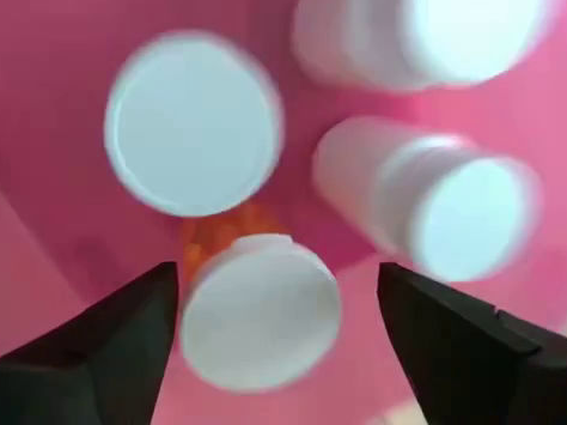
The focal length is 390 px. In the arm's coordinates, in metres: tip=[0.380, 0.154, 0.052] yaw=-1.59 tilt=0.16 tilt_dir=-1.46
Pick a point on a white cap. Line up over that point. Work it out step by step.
White cap: pixel (258, 311)
Where the gripper would land: (284, 275)
Gap right in the image ~ -0.009 m
Gap up in the image ~ -0.004 m
Image right, in the arm's axes = (cos(yaw), sin(yaw)) = (cos(-1.59), sin(-1.59)) = (-0.019, -1.000)
Image up, in the arm's axes = (-sin(yaw), cos(yaw)) = (1.000, -0.019)
Move = gap right * image right + gap up * image up = -0.009 * (-0.019, -1.000) + (-0.004) * (1.000, -0.019) = (-0.004, 0.009) m
Target = tip + move = (0.380, 0.154) + (-0.004, 0.009) = (0.376, 0.163) m
Distance to move = sqrt((-0.004)**2 + 0.009**2) = 0.010 m
Lined up before moving (within 0.02 m)? 0.010 < 0.02, so yes
